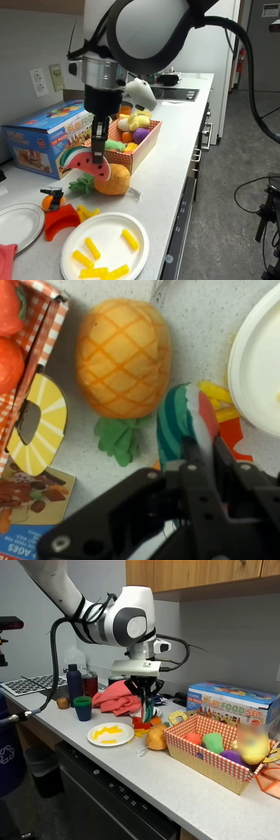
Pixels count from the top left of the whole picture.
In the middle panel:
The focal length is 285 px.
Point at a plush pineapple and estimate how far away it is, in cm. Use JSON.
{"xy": [124, 360], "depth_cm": 20.9}
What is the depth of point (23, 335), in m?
0.260
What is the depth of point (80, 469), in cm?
36.5
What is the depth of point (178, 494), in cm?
12.0
